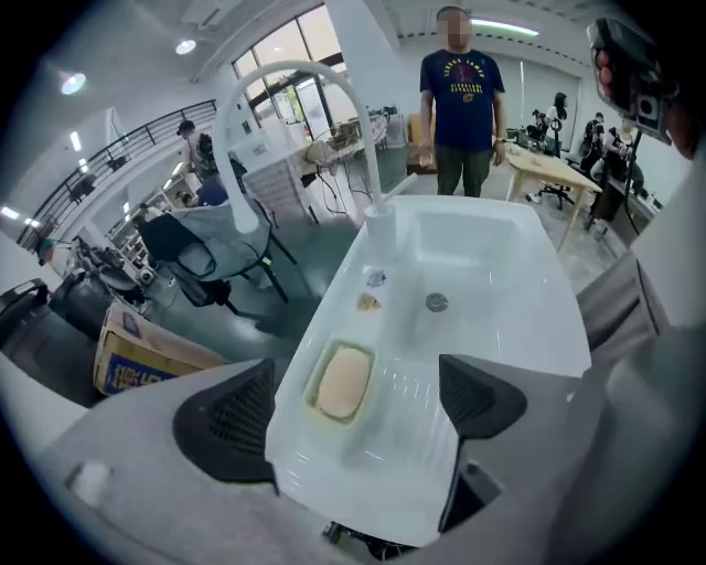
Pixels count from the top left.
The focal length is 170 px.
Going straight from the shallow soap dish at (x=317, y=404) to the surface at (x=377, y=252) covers 288 millimetres.
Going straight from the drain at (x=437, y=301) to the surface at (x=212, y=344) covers 1430 millimetres.
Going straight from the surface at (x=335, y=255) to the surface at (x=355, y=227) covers 342 millimetres.
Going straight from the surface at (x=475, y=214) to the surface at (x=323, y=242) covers 1143 millimetres.
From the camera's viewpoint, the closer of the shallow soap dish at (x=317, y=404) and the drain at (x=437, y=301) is the shallow soap dish.
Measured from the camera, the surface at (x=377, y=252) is 337 millimetres away.
